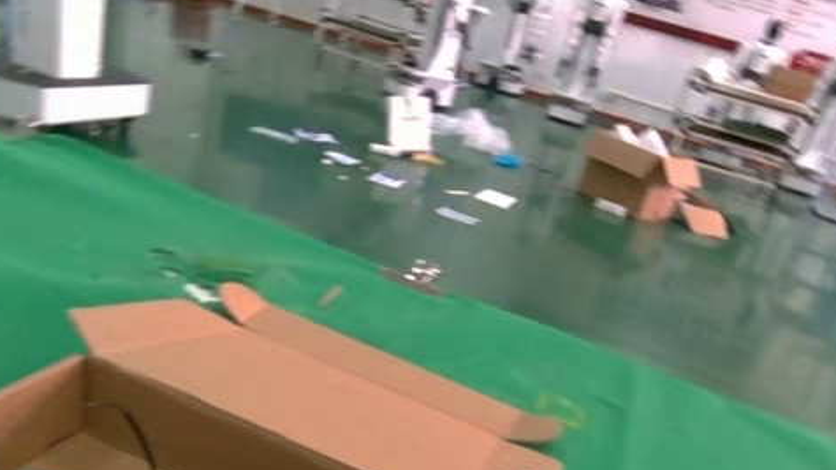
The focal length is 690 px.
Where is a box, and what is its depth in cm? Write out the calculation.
Location: (627, 173)
Edge pixels: (587, 153), (681, 196)
Apparent size = √((681 − 587)² + (196 − 153)²) = 103 px
True size ≈ 60.3 cm
Depth = focal length × true size / apparent size = 690 × 60.3 / 103 = 404.0 cm
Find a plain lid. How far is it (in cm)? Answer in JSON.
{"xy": [294, 396], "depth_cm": 44.5}
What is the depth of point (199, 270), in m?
0.63
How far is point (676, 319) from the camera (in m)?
2.95
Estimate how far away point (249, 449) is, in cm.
37.8
